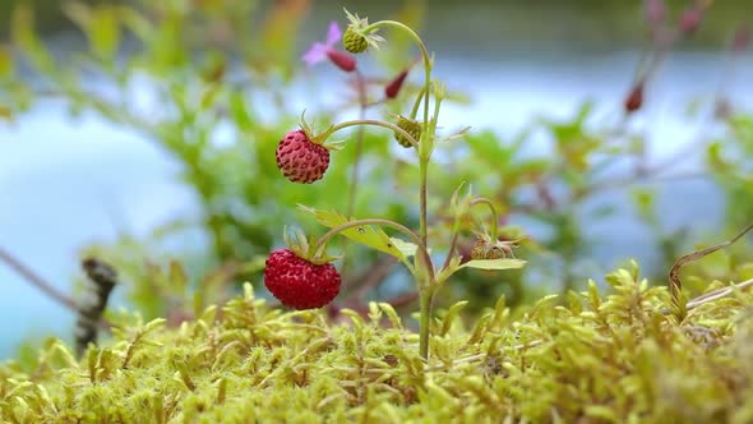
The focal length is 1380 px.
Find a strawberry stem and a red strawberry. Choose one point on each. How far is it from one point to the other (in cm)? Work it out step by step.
Strawberry stem: at (392, 225), depth ≈ 21.2 cm
Red strawberry: at (300, 280), depth ≈ 22.3 cm
Offset in the image plane ≈ 1.7 cm
Depth offset = 22.3 - 21.2 = 1.1 cm
Total distance = √(offset in the image plane² + depth offset²) = √(1.7² + 1.1²) = 2.0 cm
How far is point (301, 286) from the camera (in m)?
0.223
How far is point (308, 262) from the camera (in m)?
0.226
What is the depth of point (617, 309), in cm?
22.5
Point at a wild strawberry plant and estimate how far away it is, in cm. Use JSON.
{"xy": [410, 249], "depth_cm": 22.9}
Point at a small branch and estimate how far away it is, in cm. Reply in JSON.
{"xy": [93, 302], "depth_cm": 30.2}
